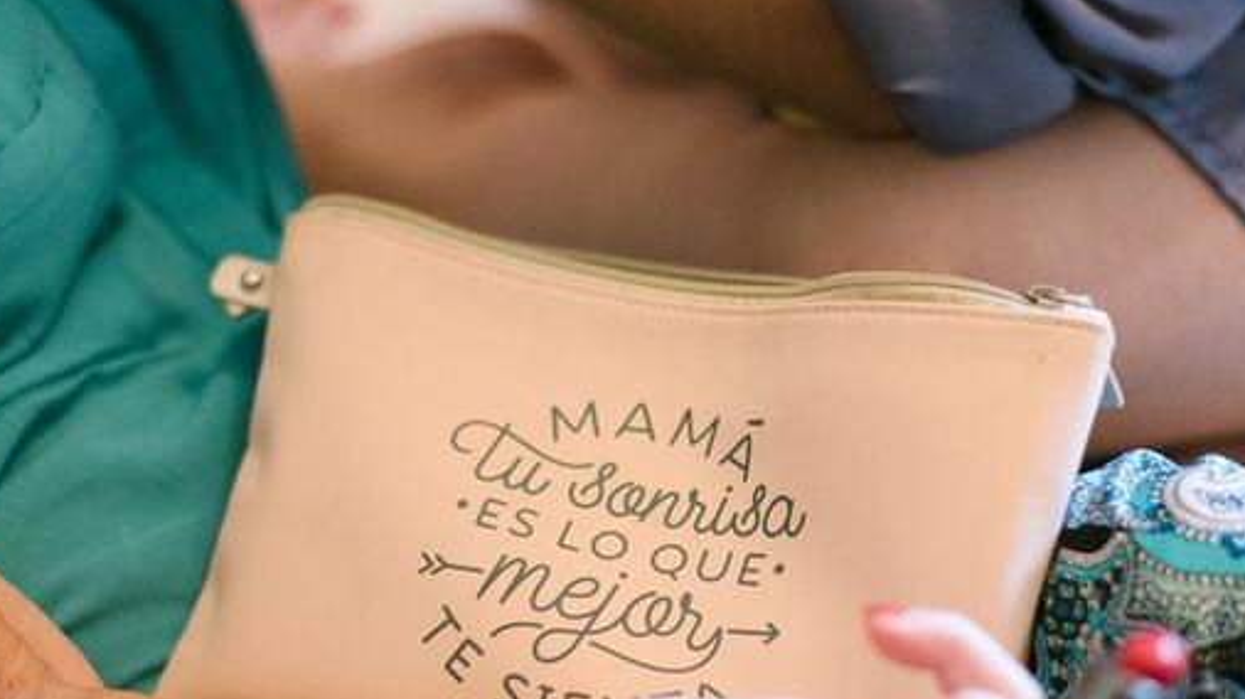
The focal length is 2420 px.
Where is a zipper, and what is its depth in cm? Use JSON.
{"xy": [668, 276], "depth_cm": 62.3}
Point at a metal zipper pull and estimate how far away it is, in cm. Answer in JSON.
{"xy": [1078, 301], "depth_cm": 57.4}
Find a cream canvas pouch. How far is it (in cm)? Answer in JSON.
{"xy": [618, 478], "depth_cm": 59.6}
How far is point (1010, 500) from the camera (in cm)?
56.4
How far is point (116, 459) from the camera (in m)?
0.658
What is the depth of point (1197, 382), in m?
0.637
